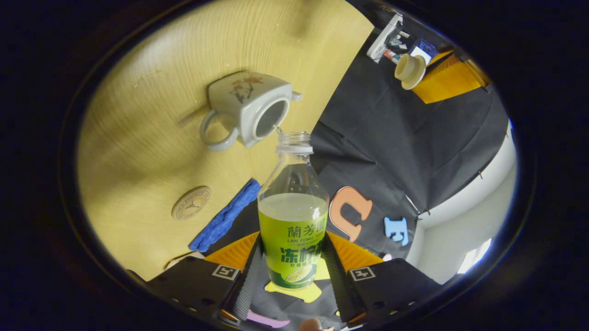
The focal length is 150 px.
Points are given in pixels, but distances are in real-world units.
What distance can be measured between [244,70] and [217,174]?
9.43 inches

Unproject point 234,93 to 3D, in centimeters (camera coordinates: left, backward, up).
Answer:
(5.7, -11.1, 8.1)

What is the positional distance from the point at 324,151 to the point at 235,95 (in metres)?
0.902

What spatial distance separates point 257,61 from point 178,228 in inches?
16.51

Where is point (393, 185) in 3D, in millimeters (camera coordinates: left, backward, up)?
(-864, -1094, -156)

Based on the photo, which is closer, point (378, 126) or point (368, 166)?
point (378, 126)

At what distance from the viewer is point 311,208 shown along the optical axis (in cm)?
10.2

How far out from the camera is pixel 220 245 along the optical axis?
0.500 meters

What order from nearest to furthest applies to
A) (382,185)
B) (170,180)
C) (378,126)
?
(170,180), (378,126), (382,185)

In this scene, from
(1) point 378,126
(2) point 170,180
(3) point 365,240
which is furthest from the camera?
(1) point 378,126

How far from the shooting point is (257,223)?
0.598 meters

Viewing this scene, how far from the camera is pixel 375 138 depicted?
3.168ft

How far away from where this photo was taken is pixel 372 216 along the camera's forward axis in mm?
864

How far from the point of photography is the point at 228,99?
0.368 ft

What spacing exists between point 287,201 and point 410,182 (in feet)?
4.524

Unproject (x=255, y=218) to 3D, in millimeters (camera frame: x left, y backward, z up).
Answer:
(181, -604, -247)

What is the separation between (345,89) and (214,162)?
0.968m

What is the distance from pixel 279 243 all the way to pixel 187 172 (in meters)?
0.194

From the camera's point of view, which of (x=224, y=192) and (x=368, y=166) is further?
(x=368, y=166)

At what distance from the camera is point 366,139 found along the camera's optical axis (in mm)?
1010

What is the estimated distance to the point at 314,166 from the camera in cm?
85.7

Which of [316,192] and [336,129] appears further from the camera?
[336,129]

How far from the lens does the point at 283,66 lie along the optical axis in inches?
8.07
